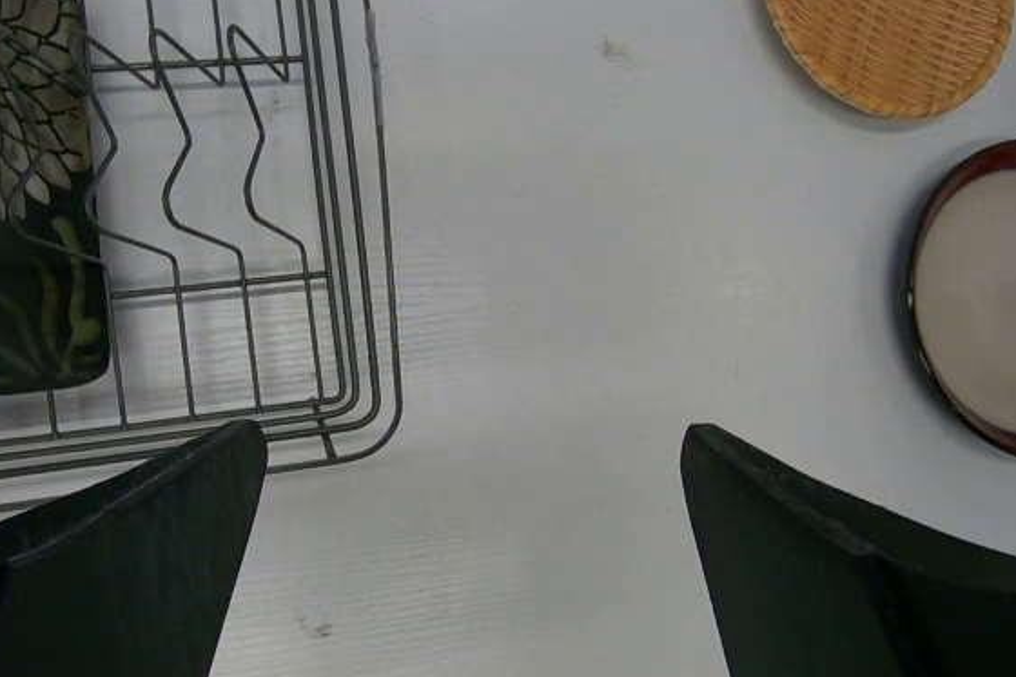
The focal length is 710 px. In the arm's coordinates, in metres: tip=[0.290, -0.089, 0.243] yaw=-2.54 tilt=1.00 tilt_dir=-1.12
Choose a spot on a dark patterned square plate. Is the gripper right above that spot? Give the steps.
Dark patterned square plate: pixel (8, 180)
Spot straight below the gripper: (389, 429)
Offset right in the image: about -0.162 m
Offset up in the image: about 0.100 m
Image right, in the arm's axes = (cos(yaw), sin(yaw)) = (cos(-2.54), sin(-2.54)) = (-0.824, -0.566)
Image up, in the arm's axes = (-sin(yaw), cos(yaw)) = (0.566, -0.824)
Move = offset right * image right + offset up * image up = -0.162 * (-0.824, -0.566) + 0.100 * (0.566, -0.824) = (0.190, 0.009) m
Target = tip + move = (0.290, -0.089) + (0.190, 0.009) = (0.480, -0.080) m
Length of the move = sqrt(0.190^2 + 0.009^2) = 0.190 m
Lined up (within 0.02 m)? 0.190 >= 0.02, so no
